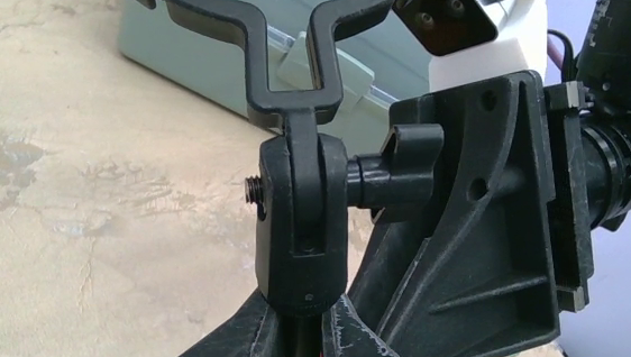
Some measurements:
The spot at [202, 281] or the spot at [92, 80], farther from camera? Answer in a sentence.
The spot at [92, 80] is more distant.
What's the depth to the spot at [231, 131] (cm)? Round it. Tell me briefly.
54cm.
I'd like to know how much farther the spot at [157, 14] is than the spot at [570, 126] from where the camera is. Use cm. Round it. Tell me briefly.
Around 30cm, I think.
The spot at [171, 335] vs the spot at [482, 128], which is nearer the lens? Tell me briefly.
The spot at [482, 128], I think.
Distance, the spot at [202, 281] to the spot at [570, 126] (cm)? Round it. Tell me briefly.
30cm
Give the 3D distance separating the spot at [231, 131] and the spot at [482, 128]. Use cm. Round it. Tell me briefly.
Looks like 40cm.
